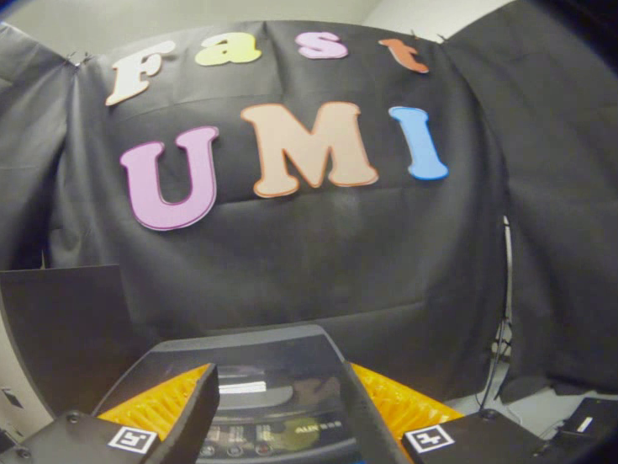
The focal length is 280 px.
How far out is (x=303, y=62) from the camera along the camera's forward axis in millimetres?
724

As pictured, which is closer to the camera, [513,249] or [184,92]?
[184,92]

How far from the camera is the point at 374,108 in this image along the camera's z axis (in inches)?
28.68

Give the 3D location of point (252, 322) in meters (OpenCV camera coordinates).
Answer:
(-0.144, 0.265, 0.666)

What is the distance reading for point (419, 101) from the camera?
767 mm

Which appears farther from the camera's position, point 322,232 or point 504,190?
point 504,190

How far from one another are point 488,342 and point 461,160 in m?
0.76

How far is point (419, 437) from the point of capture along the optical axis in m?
0.06

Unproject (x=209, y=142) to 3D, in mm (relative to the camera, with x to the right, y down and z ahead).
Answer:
(-249, -271, 648)

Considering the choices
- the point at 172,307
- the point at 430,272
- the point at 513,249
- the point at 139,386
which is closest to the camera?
the point at 139,386

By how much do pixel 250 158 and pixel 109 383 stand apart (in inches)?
24.89

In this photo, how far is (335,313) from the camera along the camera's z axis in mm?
683

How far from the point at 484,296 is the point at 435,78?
912 mm

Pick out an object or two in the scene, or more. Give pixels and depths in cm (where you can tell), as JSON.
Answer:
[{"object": "washing machine", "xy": [273, 418]}, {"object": "boxy cabinet", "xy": [21, 342]}, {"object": "thin cable", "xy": [504, 309]}, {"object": "dark glossy lid", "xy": [248, 359], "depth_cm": 41.1}]

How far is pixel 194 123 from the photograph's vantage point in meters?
0.66

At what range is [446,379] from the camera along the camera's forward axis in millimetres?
745

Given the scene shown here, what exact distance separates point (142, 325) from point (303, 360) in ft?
1.76

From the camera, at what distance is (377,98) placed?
0.74 meters
